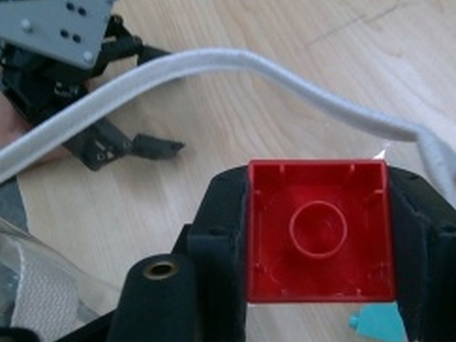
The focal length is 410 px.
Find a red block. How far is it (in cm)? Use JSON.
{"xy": [319, 230], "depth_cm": 9.7}
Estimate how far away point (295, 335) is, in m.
0.288
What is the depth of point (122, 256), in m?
0.323
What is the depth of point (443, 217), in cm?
7.9
